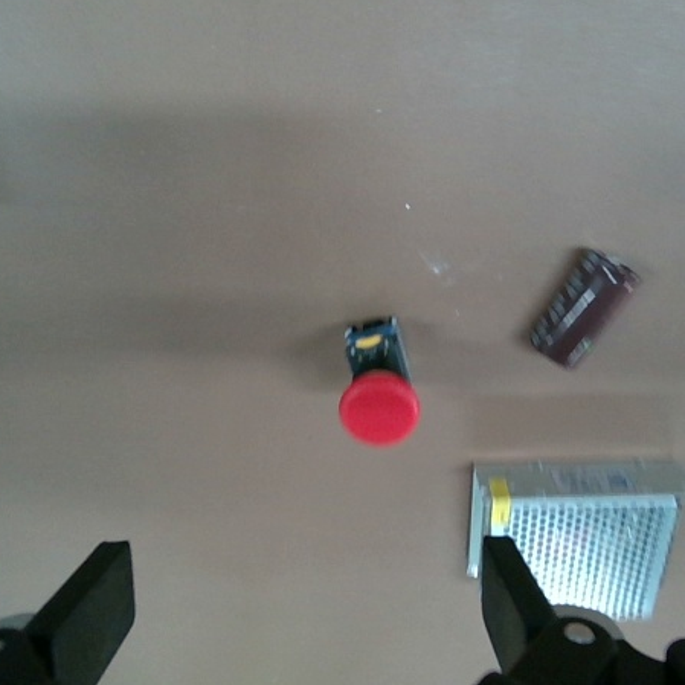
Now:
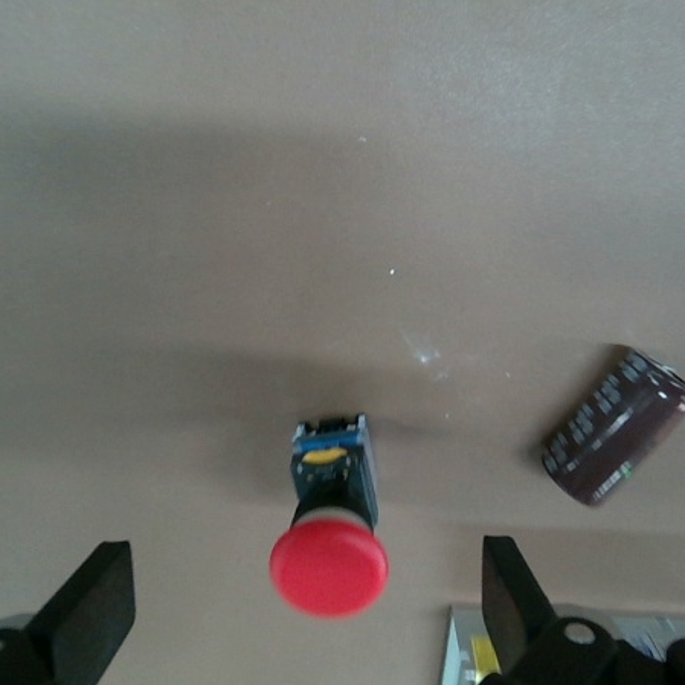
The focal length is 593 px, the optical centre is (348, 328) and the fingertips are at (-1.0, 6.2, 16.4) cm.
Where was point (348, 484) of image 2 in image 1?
[388, 359]
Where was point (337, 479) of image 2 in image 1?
[380, 357]
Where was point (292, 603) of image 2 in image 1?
[355, 436]
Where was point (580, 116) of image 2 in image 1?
[536, 79]
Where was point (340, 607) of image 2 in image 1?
[390, 437]
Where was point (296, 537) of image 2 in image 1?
[355, 392]
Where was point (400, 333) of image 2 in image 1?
[417, 252]
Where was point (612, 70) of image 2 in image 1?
[556, 43]
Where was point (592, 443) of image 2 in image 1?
[565, 322]
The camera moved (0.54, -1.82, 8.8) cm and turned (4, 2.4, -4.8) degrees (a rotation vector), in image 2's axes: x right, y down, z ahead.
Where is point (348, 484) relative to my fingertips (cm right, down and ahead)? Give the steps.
Match in image 1: (388, 359)
Lens distortion: small
Corrected for the turn = (388, 359) rotated by (-4, -2.4, 4.8) degrees = (359, 403)
Disparity in y = 403 - 484 = -81 px
Pixels from centre = 403 - 328 = 75 px
Depth = (focal length · move down - pixels from centre · move ahead) / disparity = (593 · (-1.82) - 75 · 8.8) / (-81) = (-1079.26 - 660) / (-81) = -1739.26 / (-81) = 21.5 cm
Right of the camera = (x - centre x) · depth / focal length = (348 - 348) · 21.5 / 593 = 0.0 cm
Down from the camera = (y - centre y) · depth / focal length = (484 - 328) · 21.5 / 593 = 5.7 cm
From the fingertips = (right, down, depth) - fingertips = (0.0, 5.7, 21.5) - (-1.0, 6.2, 16.4) = (1.0, -0.5, 5.1) cm
Would closing now pinch that exact spot? no
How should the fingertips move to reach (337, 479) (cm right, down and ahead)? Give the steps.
Match in image 1: (380, 357)
Lens distortion: small
Corrected for the turn = (380, 357) rotated by (-4, -2.4, 4.8) degrees = (351, 400)
Disparity in y = 400 - 479 = -79 px
Pixels from centre = 400 - 328 = 72 px
Depth = (focal length · move down - pixels from centre · move ahead) / disparity = (593 · (-1.82) - 72 · 8.8) / (-79) = (-1079.26 - 633.6) / (-79) = -1712.86 / (-79) = 21.7 cm
Right of the camera = (x - centre x) · depth / focal length = (337 - 348) · 21.7 / 593 = -0.4 cm
Down from the camera = (y - centre y) · depth / focal length = (479 - 328) · 21.7 / 593 = 5.5 cm
From the fingertips = (right, down, depth) - fingertips = (-0.4, 5.5, 21.7) - (-1.0, 6.2, 16.4) = (0.6, -0.7, 5.3) cm
Would closing now pinch that exact spot? no
